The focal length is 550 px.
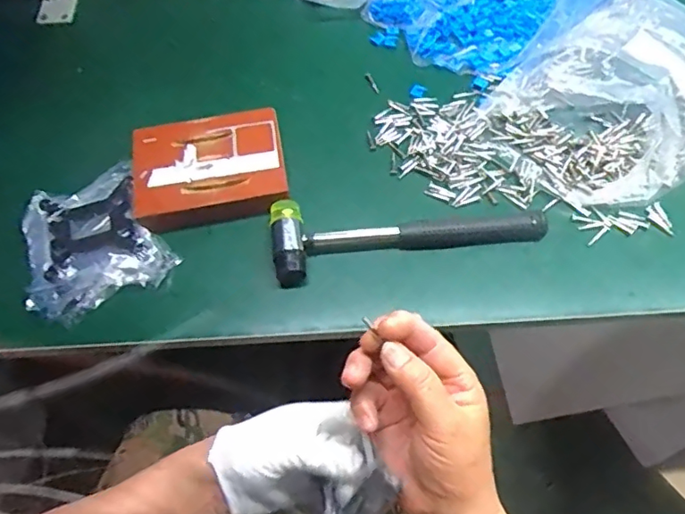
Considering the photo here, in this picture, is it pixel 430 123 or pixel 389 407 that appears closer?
pixel 389 407

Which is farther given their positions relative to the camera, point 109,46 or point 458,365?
point 109,46

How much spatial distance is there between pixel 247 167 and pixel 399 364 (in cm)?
25.6

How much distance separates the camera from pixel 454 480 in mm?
326

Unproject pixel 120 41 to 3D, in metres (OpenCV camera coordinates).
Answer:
(-0.301, -0.292, 0.748)

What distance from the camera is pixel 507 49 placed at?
60.8cm

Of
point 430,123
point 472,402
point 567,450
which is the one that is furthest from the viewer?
point 567,450

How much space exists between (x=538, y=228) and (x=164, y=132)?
0.362 meters

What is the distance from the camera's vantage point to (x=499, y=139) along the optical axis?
552mm

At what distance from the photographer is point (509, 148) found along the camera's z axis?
0.547m

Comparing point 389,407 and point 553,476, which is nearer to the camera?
point 389,407

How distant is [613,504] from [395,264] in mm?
920

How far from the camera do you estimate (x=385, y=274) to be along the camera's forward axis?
502 mm

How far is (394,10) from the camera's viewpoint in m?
0.635

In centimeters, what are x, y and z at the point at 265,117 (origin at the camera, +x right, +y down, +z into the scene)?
(-7.5, -13.7, 54.0)

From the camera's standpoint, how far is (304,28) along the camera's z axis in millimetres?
708

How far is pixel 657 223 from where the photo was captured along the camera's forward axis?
506 mm

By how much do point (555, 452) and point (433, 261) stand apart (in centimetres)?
84.5

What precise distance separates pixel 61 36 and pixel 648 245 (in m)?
0.683

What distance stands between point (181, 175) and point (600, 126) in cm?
41.8

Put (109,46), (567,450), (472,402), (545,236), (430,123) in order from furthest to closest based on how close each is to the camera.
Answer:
1. (567,450)
2. (109,46)
3. (430,123)
4. (545,236)
5. (472,402)

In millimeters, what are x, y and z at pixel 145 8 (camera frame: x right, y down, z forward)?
(-254, -320, 710)

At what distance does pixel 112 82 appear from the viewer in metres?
0.823
